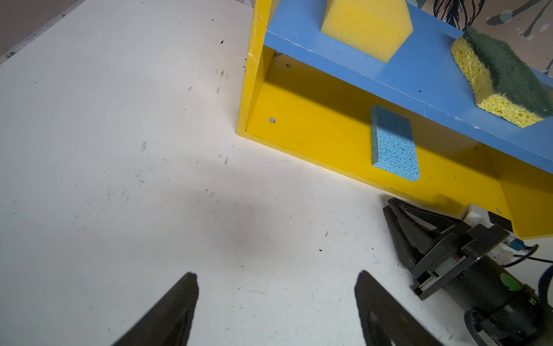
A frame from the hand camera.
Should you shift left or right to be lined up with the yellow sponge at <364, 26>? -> right
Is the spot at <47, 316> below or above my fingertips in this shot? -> below
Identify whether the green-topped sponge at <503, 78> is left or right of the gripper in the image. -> right
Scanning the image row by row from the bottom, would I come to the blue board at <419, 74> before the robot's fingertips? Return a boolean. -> false
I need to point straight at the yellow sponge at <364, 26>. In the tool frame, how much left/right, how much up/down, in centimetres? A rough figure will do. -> 8 to the right, 11 up
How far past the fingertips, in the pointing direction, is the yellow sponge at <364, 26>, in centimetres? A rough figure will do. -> 14
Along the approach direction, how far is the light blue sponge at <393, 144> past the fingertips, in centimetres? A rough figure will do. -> 24
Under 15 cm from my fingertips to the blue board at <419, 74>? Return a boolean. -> false
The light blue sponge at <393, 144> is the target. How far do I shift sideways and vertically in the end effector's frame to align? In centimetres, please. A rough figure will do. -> 20 to the right, 2 down
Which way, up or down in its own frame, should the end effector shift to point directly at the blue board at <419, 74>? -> up
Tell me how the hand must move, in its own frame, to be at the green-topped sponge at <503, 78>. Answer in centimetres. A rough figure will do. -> 22 to the right, 8 up, 14 forward
